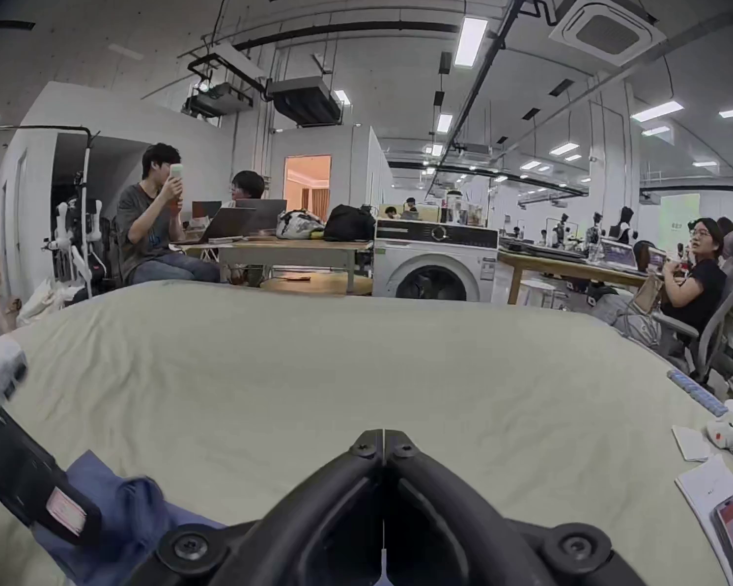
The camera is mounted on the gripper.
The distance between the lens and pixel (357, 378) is 0.44 m.
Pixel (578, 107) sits 4.50 m from the camera.
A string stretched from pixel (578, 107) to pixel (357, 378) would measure 8.06 m.
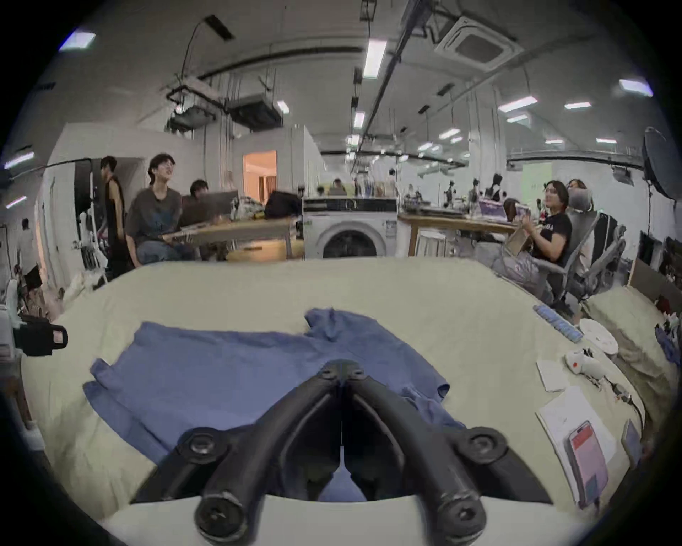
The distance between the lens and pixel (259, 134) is 4.84 m.
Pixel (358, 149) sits 7.05 m from the camera.
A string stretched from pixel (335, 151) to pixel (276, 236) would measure 7.44 m.
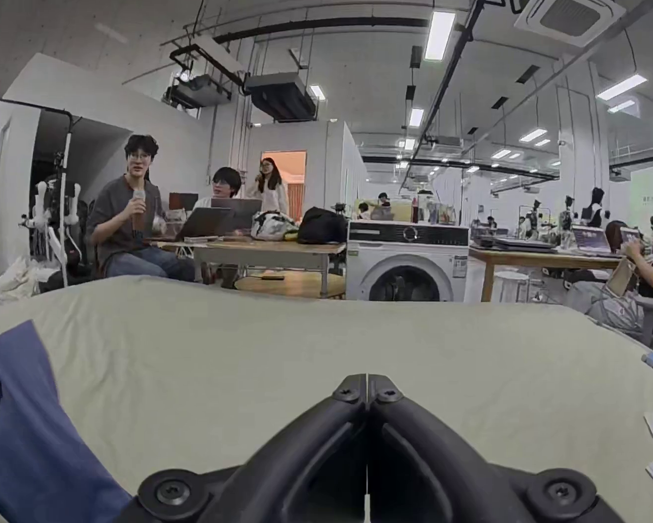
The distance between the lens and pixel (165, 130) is 4.66 m.
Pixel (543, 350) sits 0.52 m from the camera.
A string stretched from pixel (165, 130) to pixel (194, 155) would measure 0.92 m.
